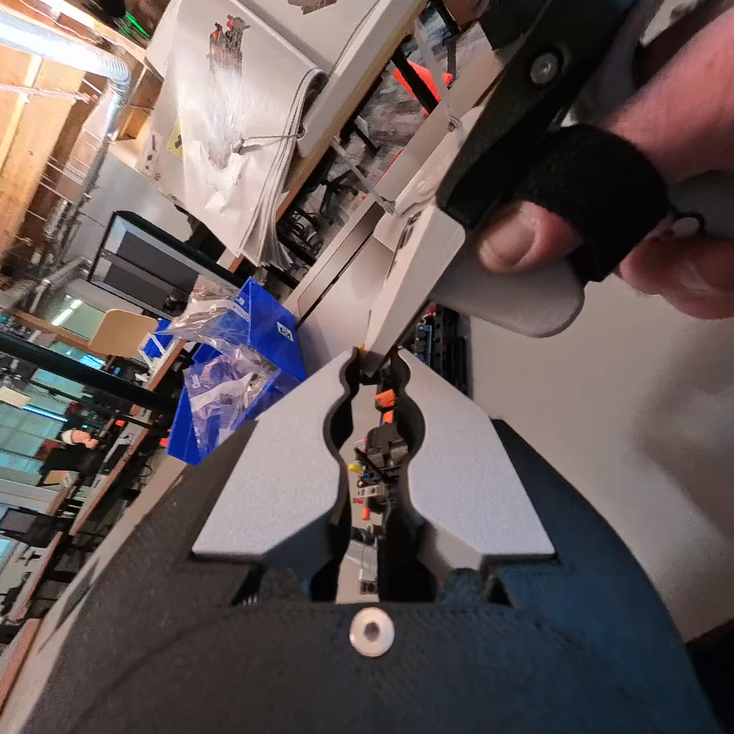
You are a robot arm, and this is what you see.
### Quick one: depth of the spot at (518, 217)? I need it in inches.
4.0 inches

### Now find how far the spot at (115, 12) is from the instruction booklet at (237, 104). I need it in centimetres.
661.5 centimetres

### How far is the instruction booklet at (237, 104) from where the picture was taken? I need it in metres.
0.421 metres

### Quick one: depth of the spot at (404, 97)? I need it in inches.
158.5 inches

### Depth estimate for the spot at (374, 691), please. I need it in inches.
1.6 inches

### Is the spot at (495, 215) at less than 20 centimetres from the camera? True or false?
true

